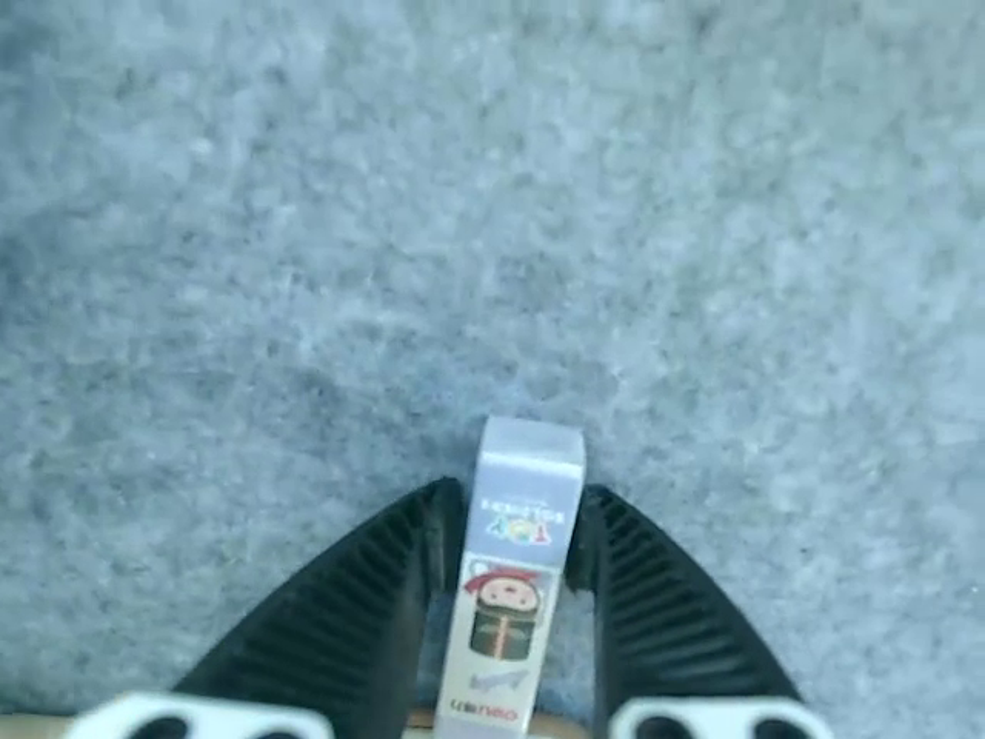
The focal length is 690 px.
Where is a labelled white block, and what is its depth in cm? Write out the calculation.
Location: (522, 464)
Edges: (461, 575), (558, 591)
Apparent size = √((558 - 461)² + (591 - 575)²) = 98 px
True size ≈ 1.5 cm
Depth = focal length × true size / apparent size = 690 × 1.5 / 98 = 10.6 cm
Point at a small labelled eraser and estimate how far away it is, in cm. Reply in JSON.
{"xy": [508, 618], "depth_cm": 10.7}
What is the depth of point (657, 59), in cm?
9.5
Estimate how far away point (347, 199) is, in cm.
10.2
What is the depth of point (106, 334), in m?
0.111
